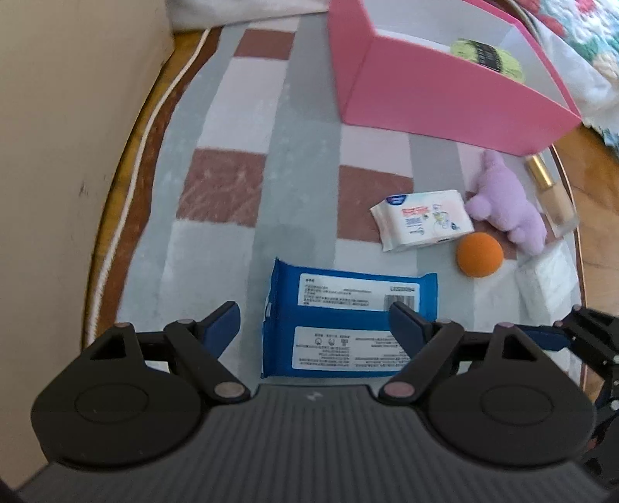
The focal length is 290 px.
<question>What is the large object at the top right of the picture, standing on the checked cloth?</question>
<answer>It is an open pink box with a white inside.</answer>
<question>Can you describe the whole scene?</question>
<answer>A black gripper reaches over a checked cloth in grey, white and brown. Several small things lie on it, including a blue packet, a white packet, a purple toy and a small bottle. An open pink box with something green inside stands at the far side.</answer>
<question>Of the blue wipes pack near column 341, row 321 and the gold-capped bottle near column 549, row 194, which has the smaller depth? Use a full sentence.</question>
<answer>Of the blue wipes pack near column 341, row 321 and the gold-capped bottle near column 549, row 194, the camera is closer to the blue wipes pack.</answer>
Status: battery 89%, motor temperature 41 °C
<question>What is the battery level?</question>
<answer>89%</answer>
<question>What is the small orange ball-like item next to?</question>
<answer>It is next to the purple toy.</answer>
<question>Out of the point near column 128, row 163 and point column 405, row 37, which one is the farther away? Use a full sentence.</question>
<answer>Depth comparison of the point near column 128, row 163 and point column 405, row 37: the farther is point column 405, row 37.</answer>
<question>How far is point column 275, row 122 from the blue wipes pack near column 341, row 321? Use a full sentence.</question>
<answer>The 3D distance between point column 275, row 122 and the blue wipes pack near column 341, row 321 comes to 18.0 centimeters.</answer>
